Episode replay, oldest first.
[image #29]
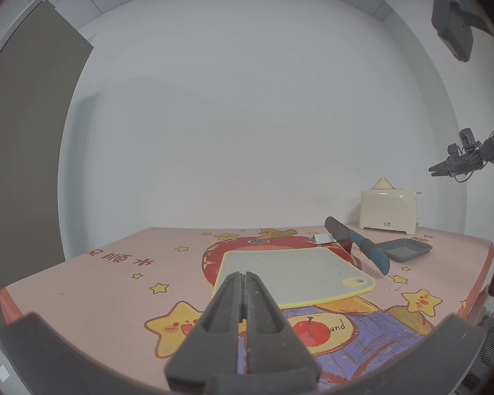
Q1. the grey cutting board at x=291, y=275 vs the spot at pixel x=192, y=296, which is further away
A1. the grey cutting board at x=291, y=275

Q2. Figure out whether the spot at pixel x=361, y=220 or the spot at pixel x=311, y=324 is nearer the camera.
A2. the spot at pixel x=311, y=324

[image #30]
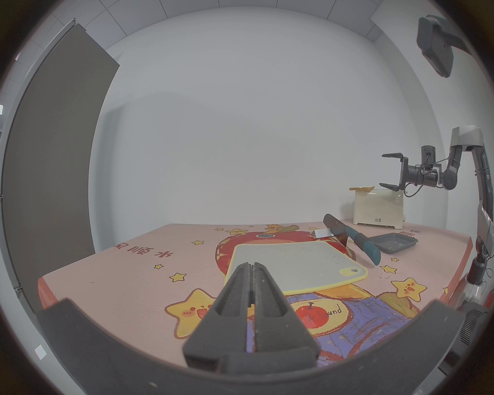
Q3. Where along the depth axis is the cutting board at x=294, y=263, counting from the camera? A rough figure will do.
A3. ~0.25 m

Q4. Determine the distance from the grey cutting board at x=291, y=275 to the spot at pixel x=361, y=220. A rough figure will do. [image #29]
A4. ~0.47 m

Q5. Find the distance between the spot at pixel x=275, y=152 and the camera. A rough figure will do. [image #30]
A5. ~0.61 m

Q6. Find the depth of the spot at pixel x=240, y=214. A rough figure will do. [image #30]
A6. ~0.62 m

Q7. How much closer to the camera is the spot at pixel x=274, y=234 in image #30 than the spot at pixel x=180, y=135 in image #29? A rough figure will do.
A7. 0.14 m

